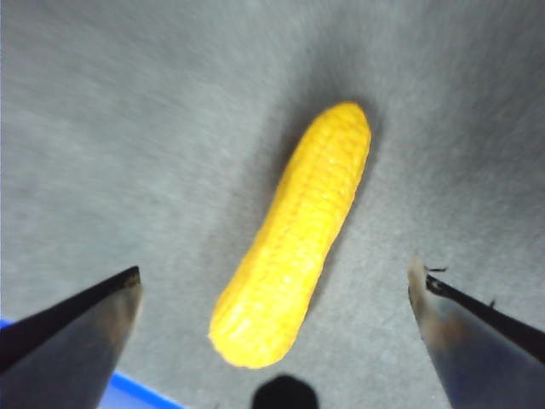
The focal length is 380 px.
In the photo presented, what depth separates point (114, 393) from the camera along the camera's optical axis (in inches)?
8.93

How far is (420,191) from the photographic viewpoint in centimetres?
19.5

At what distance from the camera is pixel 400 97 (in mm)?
190

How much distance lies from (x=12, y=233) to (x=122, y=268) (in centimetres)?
6.8

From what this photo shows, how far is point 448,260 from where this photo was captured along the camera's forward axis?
19.8 cm

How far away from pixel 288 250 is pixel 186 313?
3.48 inches

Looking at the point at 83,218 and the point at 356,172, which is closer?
the point at 356,172

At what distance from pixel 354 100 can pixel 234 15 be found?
7.4 centimetres

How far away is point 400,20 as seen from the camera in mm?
186

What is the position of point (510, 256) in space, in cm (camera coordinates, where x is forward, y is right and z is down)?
(19.4, 11.6, 2.7)

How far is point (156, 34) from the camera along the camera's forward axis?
7.85 inches

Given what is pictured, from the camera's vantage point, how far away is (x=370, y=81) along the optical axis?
0.191 meters

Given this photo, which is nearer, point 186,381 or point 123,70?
point 123,70

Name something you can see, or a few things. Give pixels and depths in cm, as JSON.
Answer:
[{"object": "corn", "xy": [294, 234], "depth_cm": 16.7}]

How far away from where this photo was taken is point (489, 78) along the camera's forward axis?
7.28 inches

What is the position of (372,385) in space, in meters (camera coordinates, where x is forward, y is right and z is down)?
(0.212, 0.051, 0.100)

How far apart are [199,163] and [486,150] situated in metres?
0.145
